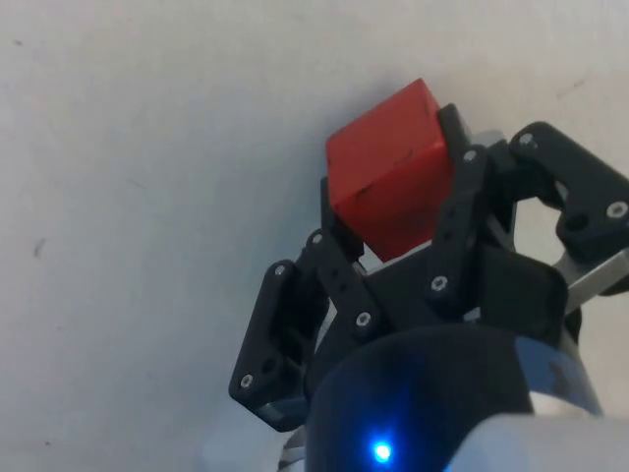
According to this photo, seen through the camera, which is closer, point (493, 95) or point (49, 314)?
point (493, 95)

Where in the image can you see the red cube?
[388,172]

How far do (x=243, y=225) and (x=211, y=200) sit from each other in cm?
2.4

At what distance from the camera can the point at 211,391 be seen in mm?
440

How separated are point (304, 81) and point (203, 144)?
0.062 meters

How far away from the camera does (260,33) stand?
268mm

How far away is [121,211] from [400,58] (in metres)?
0.171

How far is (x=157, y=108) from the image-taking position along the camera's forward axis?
29.2 cm

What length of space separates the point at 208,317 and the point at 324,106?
16.7cm

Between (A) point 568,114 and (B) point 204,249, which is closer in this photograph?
(A) point 568,114

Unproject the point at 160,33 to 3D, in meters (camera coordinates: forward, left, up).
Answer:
(0.268, 0.069, 0.095)

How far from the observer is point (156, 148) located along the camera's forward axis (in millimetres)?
306

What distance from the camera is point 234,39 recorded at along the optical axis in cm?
26.9

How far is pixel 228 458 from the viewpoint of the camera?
49.0cm

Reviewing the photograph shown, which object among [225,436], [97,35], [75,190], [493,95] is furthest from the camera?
[225,436]

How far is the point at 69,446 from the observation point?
1.596 feet

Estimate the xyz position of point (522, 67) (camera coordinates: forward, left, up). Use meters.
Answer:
(0.280, -0.096, 0.083)

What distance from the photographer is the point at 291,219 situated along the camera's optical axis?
33.7 cm
